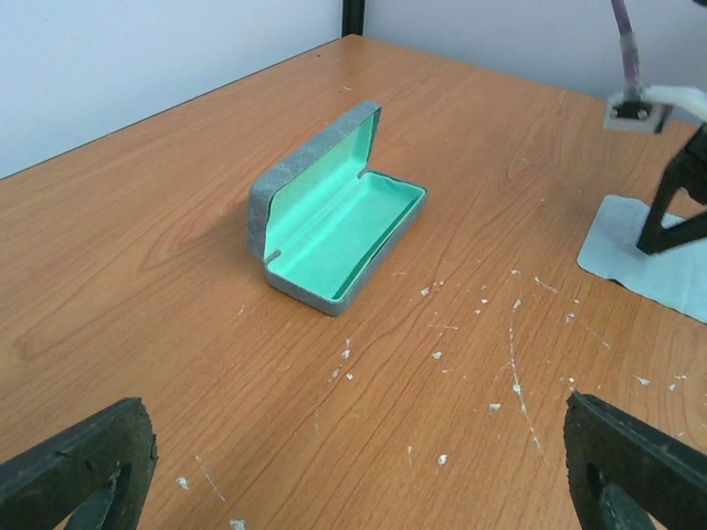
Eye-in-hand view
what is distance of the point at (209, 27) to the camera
553 mm
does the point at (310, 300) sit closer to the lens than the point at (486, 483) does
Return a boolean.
False
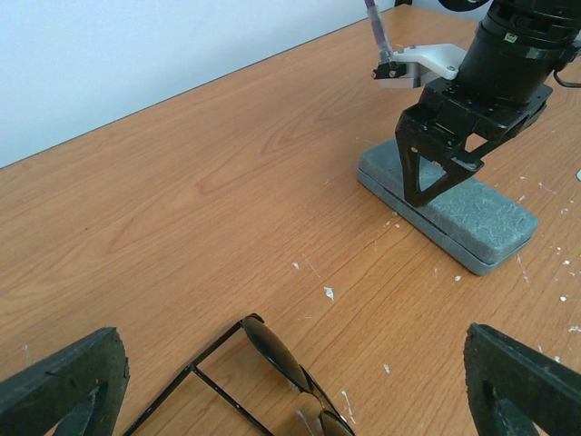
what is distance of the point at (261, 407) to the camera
231 mm
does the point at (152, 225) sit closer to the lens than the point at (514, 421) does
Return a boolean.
False
